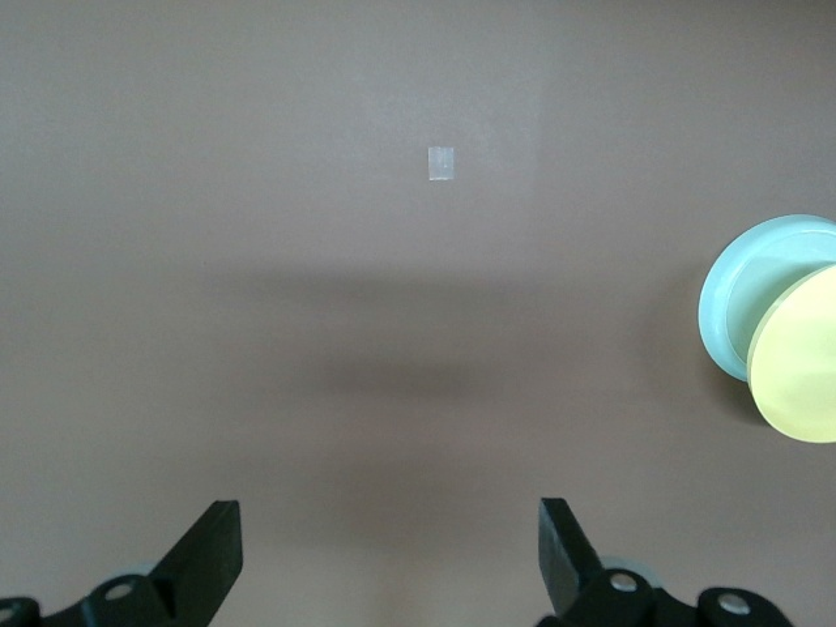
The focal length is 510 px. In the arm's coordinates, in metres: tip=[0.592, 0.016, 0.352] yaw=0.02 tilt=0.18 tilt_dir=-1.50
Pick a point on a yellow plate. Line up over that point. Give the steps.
Yellow plate: pixel (790, 359)
Going straight down, the gripper lands at: (407, 287)
Offset right in the picture ≈ 0.333 m
Offset up in the picture ≈ -0.054 m
Picture right, in the arm's axes = (cos(yaw), sin(yaw)) = (cos(0.02), sin(0.02)) = (1.000, 0.020)
Picture up, in the arm's axes = (-sin(yaw), cos(yaw)) = (-0.020, 1.000)
Move = offset right × picture right + offset up × picture up = 0.333 × (1.000, 0.020) + (-0.054) × (-0.020, 1.000) = (0.334, -0.047) m
Goal = tip + move = (0.592, 0.016) + (0.334, -0.047) = (0.926, -0.031) m
Distance to move = √(0.334² + (-0.047)²) = 0.337 m
Lined up before moving (within 0.02 m)? 0.337 ≥ 0.02, so no
